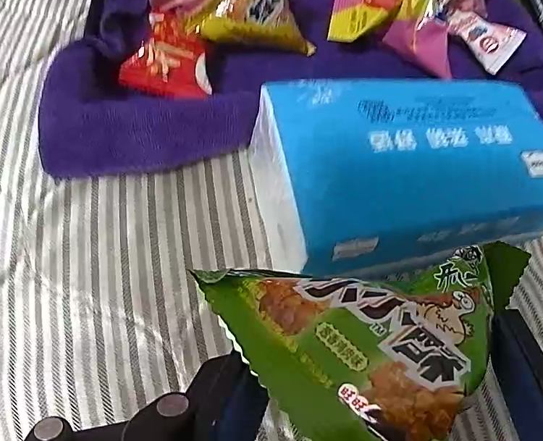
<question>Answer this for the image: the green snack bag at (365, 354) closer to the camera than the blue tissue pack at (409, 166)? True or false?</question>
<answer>True.</answer>
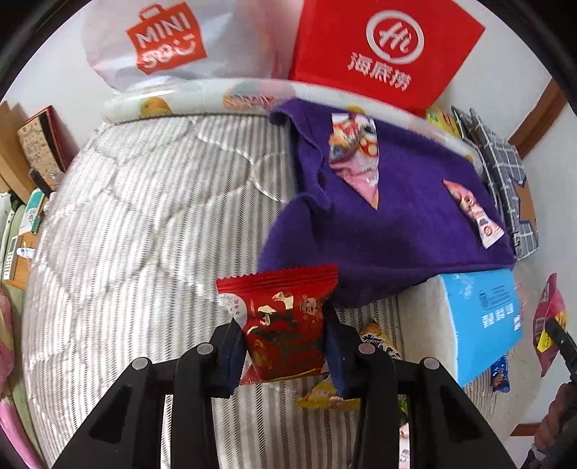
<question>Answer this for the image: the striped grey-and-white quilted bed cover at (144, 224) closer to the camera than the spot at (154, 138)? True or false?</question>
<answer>True.</answer>
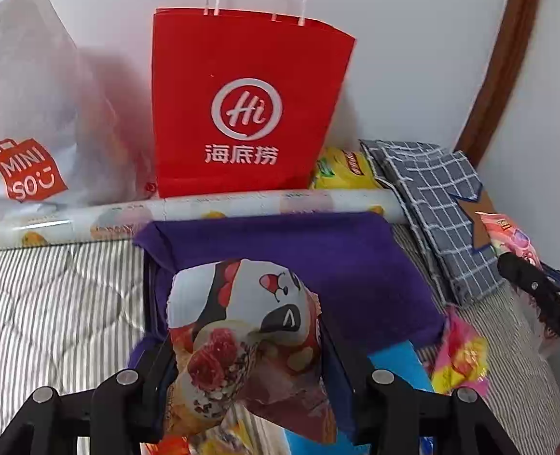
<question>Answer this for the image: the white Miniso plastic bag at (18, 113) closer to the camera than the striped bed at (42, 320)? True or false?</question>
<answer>True.</answer>
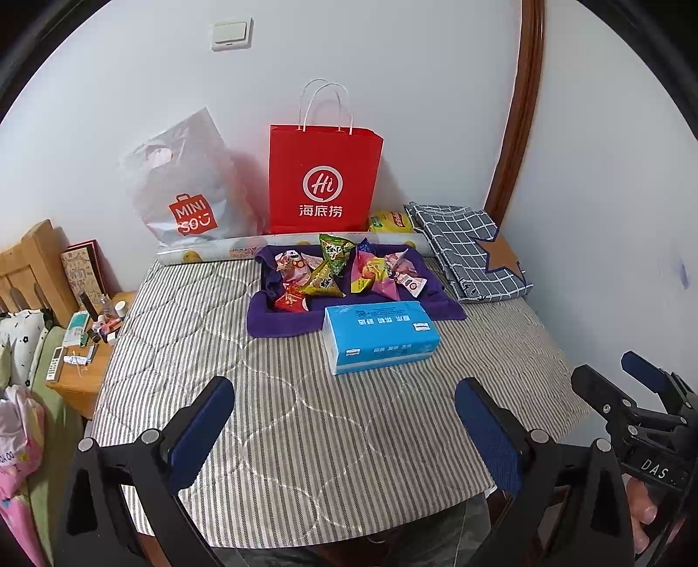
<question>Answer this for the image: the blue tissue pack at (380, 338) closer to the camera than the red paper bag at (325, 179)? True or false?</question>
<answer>True.</answer>
